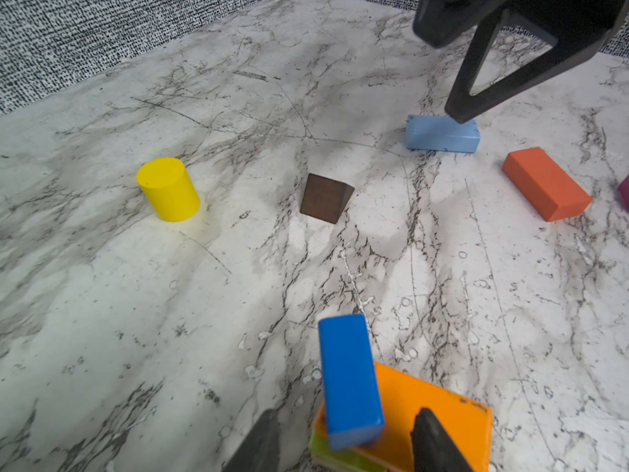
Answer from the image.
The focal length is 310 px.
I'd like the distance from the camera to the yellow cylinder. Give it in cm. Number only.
20.0
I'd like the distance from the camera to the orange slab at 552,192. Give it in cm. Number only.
21.8
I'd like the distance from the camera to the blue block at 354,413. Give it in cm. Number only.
7.9
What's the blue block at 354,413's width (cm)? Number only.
1.4
